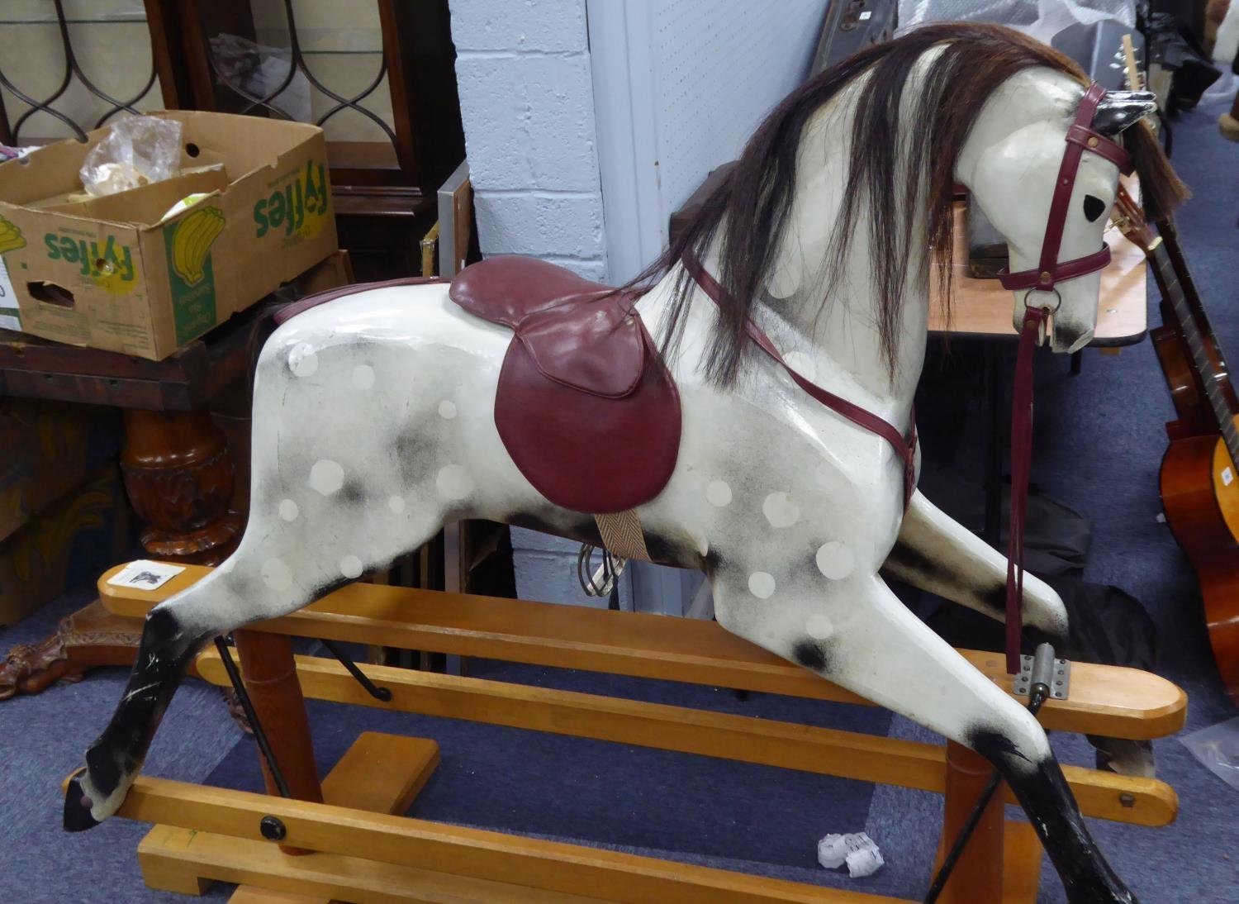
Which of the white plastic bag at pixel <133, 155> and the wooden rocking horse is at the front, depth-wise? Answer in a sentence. Comparing the white plastic bag at pixel <133, 155> and the wooden rocking horse, the smaller distance from the camera belongs to the wooden rocking horse.
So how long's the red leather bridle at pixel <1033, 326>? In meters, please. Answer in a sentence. Measured along its longest side, the red leather bridle at pixel <1033, 326> is about 0.70 meters.
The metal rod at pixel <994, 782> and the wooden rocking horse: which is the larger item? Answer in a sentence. Comparing the real dimensions of the metal rod at pixel <994, 782> and the wooden rocking horse, the bigger is the wooden rocking horse.
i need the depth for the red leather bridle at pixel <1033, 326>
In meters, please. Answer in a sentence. Measured from the camera, the red leather bridle at pixel <1033, 326> is 2.11 meters away.
